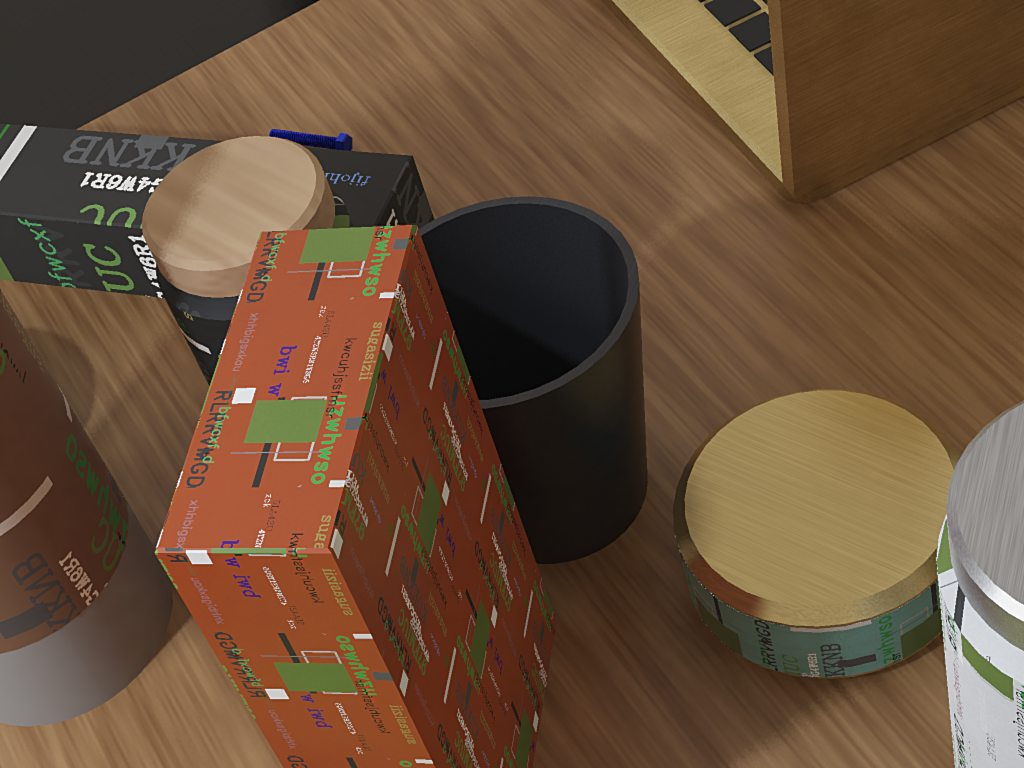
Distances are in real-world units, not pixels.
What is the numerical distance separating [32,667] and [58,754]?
0.106 feet

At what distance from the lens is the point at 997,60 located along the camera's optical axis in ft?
2.18

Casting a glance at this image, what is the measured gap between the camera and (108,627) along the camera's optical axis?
0.59m

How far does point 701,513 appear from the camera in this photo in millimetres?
555

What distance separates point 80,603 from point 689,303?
227 mm

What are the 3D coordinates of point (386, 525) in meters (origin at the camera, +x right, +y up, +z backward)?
(-0.028, -0.032, -0.433)

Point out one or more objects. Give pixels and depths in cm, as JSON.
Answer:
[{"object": "cup", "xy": [534, 330], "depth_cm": 60.7}, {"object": "box", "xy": [359, 520], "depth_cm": 41.6}]

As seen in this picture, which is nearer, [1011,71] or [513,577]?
[513,577]

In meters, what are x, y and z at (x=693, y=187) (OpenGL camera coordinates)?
(0.065, 0.071, -0.695)

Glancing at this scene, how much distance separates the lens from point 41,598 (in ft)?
1.84

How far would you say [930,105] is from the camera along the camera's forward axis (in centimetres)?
66.5

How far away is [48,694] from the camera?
0.59 m

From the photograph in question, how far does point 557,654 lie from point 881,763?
0.335 feet

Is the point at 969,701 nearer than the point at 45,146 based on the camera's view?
Yes

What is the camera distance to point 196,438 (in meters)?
0.43

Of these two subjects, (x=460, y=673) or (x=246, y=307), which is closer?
(x=246, y=307)

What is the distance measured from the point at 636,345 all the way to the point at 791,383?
0.09 meters

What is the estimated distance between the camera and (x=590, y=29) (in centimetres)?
76.7
